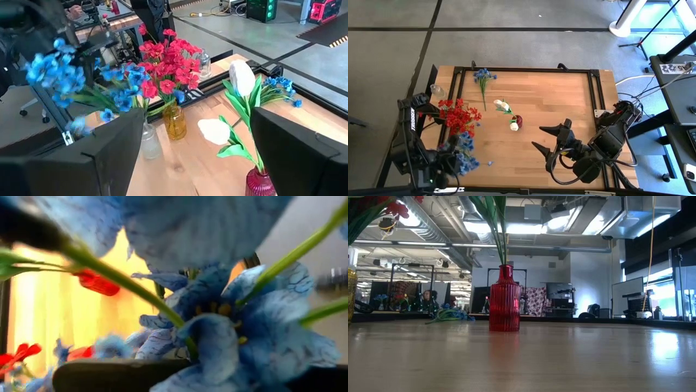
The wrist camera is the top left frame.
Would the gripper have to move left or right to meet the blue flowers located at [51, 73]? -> left
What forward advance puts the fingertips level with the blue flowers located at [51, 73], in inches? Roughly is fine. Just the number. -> 7
